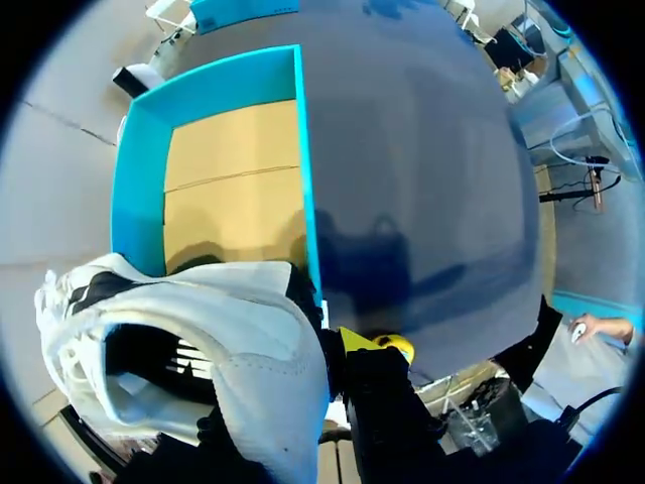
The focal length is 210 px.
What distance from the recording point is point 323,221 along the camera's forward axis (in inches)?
13.40

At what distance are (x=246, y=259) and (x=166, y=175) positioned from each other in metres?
0.245

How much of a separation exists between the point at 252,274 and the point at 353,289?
256mm

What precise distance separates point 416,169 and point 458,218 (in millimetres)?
123

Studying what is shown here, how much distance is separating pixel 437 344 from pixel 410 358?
0.102 m

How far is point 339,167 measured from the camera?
33.9cm

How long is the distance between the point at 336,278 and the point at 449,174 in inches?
11.71

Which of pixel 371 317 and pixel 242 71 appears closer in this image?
pixel 242 71

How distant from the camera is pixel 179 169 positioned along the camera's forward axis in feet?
1.069

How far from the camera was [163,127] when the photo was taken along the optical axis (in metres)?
0.290

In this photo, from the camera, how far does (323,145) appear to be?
1.107ft

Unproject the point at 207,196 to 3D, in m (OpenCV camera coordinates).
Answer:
(-0.200, -0.089, 0.330)

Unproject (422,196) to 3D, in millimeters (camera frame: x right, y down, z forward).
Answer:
(183, -91, 343)

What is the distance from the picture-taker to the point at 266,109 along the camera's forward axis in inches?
12.92

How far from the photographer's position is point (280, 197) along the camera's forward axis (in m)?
0.334

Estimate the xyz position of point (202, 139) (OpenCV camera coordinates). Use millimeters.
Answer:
(-228, -206, 326)

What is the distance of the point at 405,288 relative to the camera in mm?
346

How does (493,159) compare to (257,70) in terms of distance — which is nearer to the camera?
(257,70)

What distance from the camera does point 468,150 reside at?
13.51 inches

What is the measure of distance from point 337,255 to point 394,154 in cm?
20.8
